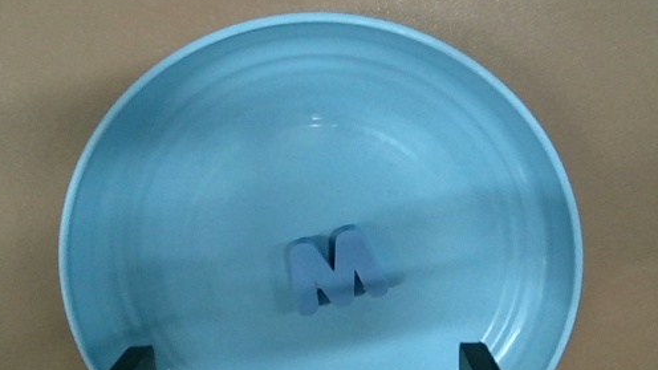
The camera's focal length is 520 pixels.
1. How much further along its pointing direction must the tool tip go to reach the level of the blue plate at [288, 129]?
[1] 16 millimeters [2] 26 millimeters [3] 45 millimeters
[3]
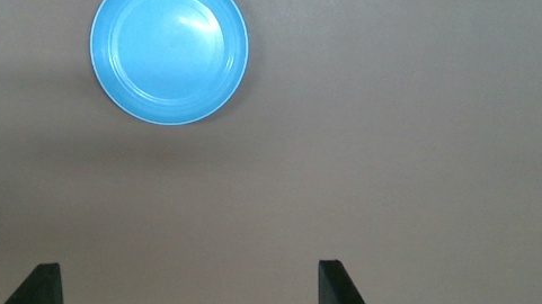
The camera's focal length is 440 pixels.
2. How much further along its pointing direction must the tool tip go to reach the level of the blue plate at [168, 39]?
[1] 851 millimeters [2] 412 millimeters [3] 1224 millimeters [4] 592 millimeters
[2]
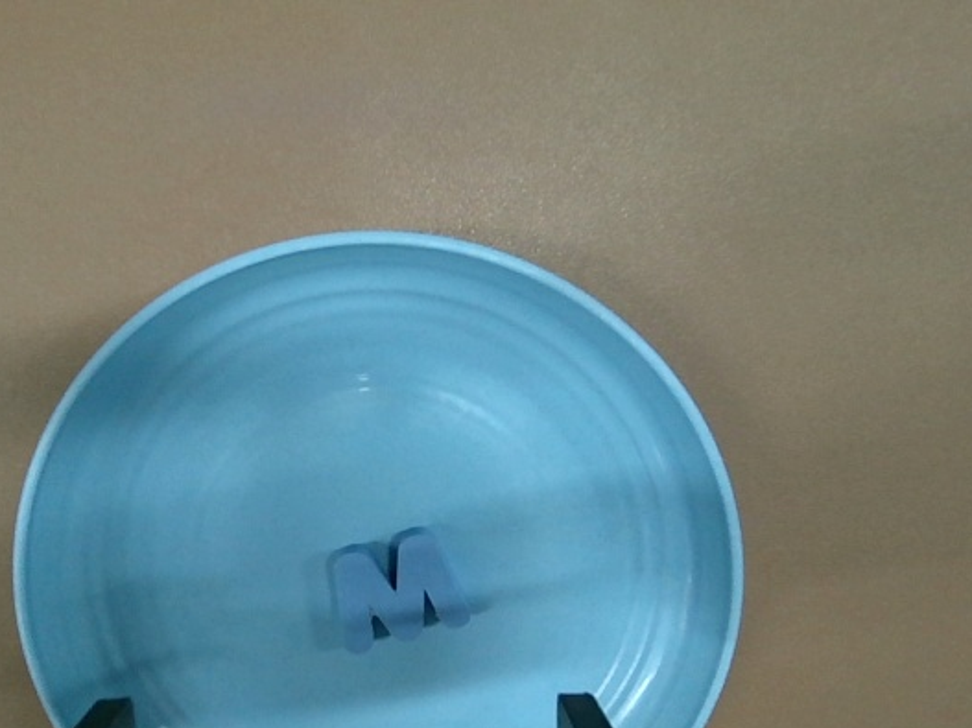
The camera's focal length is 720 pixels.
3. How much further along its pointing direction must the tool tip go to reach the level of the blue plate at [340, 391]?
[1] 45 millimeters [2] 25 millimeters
[1]
